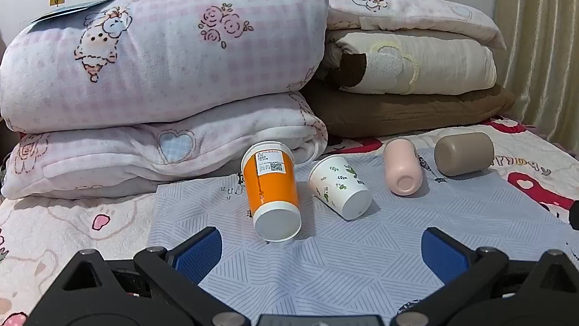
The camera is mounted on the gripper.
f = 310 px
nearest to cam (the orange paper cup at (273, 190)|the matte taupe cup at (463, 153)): orange paper cup
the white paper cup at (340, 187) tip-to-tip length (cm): 10.2
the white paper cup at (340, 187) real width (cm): 6.3
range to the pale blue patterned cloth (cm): 35.9
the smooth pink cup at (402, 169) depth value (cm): 48.1
